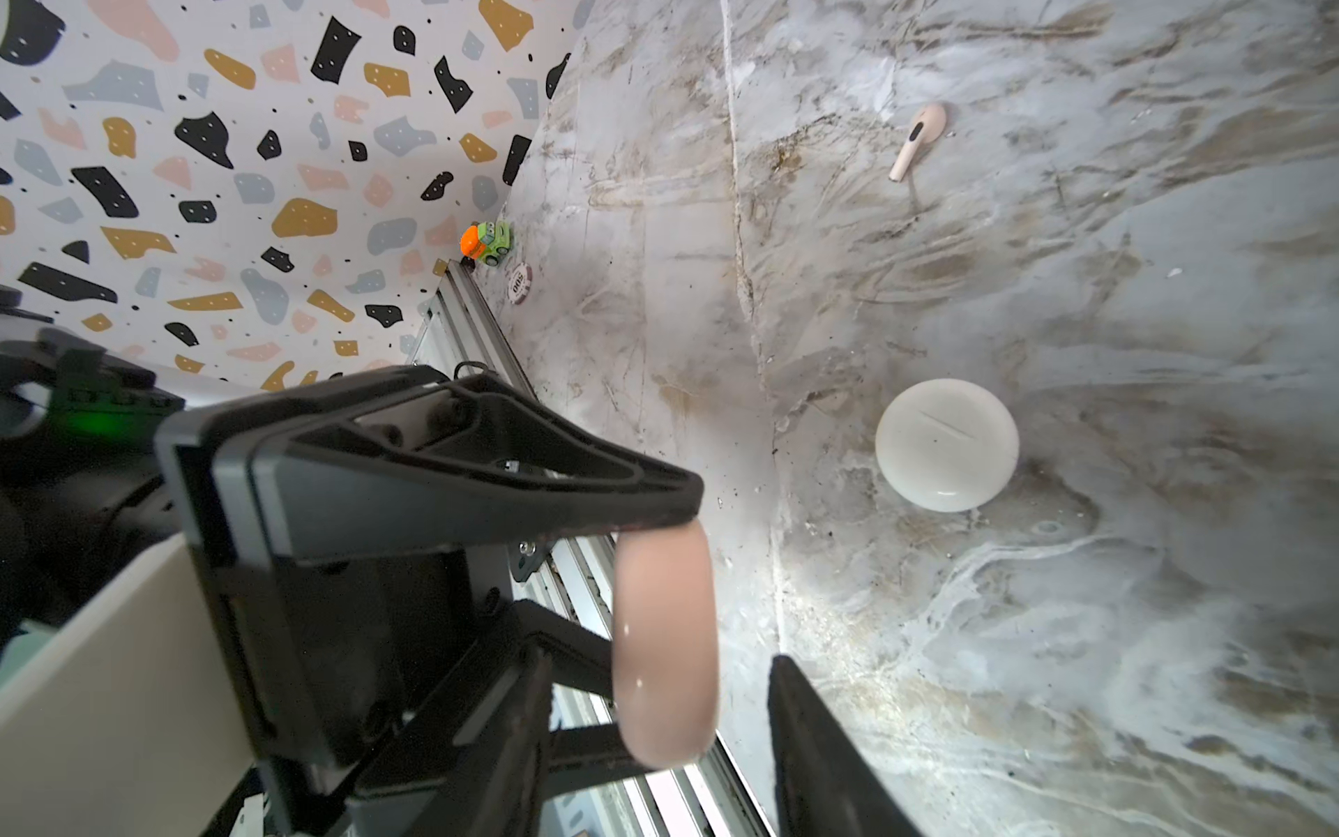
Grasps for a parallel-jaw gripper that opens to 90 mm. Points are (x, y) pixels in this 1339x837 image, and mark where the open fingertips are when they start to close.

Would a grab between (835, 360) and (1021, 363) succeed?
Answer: No

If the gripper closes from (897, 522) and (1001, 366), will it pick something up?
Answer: Yes

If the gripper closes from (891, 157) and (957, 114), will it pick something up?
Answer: No

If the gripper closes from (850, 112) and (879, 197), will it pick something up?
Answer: No

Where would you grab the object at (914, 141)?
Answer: [[886, 140], [951, 157]]

